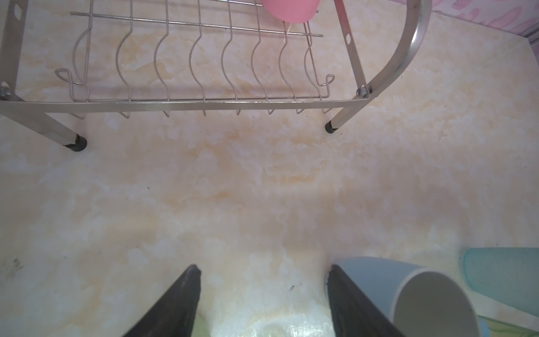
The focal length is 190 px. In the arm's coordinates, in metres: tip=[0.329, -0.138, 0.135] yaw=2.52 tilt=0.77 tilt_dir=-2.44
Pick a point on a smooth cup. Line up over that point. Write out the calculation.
Smooth cup: pixel (431, 309)
Spot straight below the gripper: (234, 248)
Error right in the image ≈ 0.172 m
Error up in the image ≈ -0.045 m
Image right, in the arm's axes = (cos(yaw), sin(yaw)) = (cos(2.52), sin(2.52)) = (-0.813, 0.582)
Image up, in the arm's axes = (-sin(yaw), cos(yaw)) = (-0.582, -0.813)
Move = error right * image right + error up * image up = 0.172 * (-0.813, 0.582) + (-0.045) * (-0.582, -0.813) = (-0.114, 0.137) m
New position = tip + move = (0.329, -0.138) + (-0.114, 0.137) = (0.215, -0.001) m
Distance to move = sqrt((-0.114)^2 + 0.137^2) = 0.178 m
Lined up before moving (within 0.02 m)? 0.178 >= 0.02, so no
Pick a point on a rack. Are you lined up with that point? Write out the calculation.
Rack: pixel (304, 95)
Spot straight below the gripper: (234, 248)
Error right in the image ≈ 0.097 m
Error up in the image ≈ 0.200 m
Image right, in the arm's axes = (cos(yaw), sin(yaw)) = (cos(2.52), sin(2.52)) = (-0.813, 0.582)
Image up, in the arm's axes = (-sin(yaw), cos(yaw)) = (-0.582, -0.813)
Move = error right * image right + error up * image up = 0.097 * (-0.813, 0.582) + 0.200 * (-0.582, -0.813) = (-0.195, -0.106) m
New position = tip + move = (0.329, -0.138) + (-0.195, -0.106) = (0.134, -0.244) m
Distance to move = sqrt((-0.195)^2 + (-0.106)^2) = 0.222 m
Lined up (within 0.02 m)? 0.222 >= 0.02, so no
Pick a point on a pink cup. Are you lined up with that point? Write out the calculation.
Pink cup: pixel (298, 13)
Spot straight below the gripper: (234, 248)
Error right in the image ≈ 0.061 m
Error up in the image ≈ 0.254 m
Image right, in the arm's axes = (cos(yaw), sin(yaw)) = (cos(2.52), sin(2.52)) = (-0.813, 0.582)
Image up, in the arm's axes = (-sin(yaw), cos(yaw)) = (-0.582, -0.813)
Move = error right * image right + error up * image up = 0.061 * (-0.813, 0.582) + 0.254 * (-0.582, -0.813) = (-0.197, -0.171) m
New position = tip + move = (0.329, -0.138) + (-0.197, -0.171) = (0.132, -0.309) m
Distance to move = sqrt((-0.197)^2 + (-0.171)^2) = 0.261 m
Lined up (within 0.02 m)? 0.261 >= 0.02, so no
